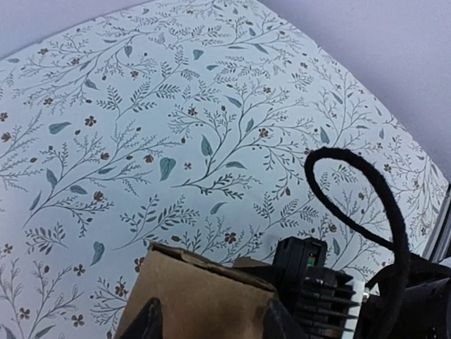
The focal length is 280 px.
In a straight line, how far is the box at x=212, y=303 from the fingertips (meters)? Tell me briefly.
0.019 meters away.

